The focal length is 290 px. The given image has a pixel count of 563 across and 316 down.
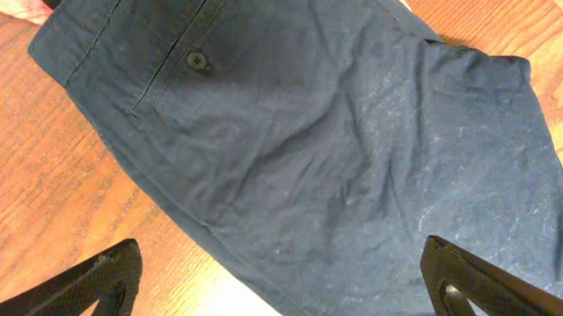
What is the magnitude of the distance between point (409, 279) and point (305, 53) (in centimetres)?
22.7

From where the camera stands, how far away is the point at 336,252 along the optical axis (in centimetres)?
25.6

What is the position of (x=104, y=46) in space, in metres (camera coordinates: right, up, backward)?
(-0.143, 0.091, -0.231)

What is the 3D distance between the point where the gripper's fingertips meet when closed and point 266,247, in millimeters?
163

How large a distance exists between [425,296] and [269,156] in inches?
7.78

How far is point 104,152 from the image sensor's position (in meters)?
0.255

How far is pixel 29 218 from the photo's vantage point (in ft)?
0.817

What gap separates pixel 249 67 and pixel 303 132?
7.2 cm

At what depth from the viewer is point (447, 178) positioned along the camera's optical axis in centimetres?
25.4

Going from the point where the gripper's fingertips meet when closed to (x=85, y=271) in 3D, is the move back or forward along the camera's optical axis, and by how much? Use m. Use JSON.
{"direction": "back", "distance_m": 0.024}

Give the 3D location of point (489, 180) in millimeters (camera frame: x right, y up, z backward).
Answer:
(191, -21, -256)

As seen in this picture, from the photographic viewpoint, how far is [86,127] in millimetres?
254

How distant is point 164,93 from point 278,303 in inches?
8.36

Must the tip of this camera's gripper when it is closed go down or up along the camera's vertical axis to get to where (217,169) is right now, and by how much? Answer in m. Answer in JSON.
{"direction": "up", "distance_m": 0.024}

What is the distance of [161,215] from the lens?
0.258 meters

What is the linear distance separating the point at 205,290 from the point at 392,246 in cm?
17.6

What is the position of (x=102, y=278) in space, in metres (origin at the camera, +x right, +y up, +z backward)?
(-0.047, -0.033, -0.075)

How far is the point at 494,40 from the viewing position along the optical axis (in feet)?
0.928

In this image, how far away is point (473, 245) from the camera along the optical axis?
10.17 inches

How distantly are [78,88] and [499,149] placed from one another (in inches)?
14.63

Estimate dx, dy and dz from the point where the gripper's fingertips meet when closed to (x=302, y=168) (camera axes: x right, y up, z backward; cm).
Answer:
(2.0, 2.5, -15.5)

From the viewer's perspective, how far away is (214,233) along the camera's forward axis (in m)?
0.246
